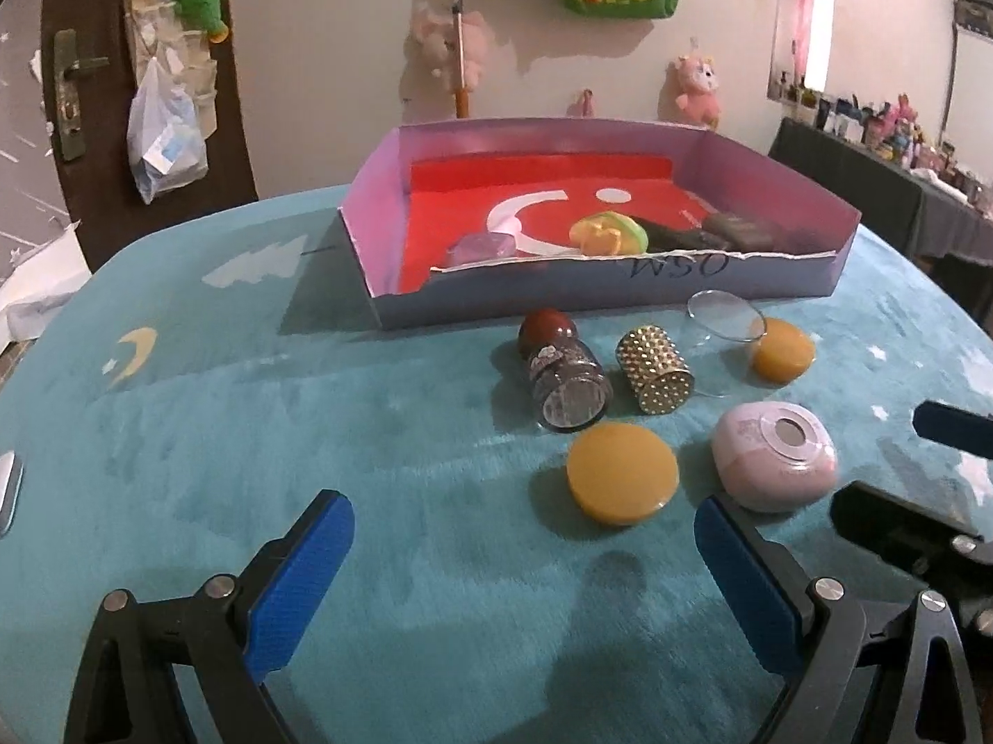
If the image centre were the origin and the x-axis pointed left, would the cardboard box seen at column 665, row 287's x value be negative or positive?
negative

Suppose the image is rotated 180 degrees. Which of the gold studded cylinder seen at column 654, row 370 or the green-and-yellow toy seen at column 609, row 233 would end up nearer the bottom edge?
the green-and-yellow toy

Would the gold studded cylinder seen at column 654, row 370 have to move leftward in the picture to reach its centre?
yes

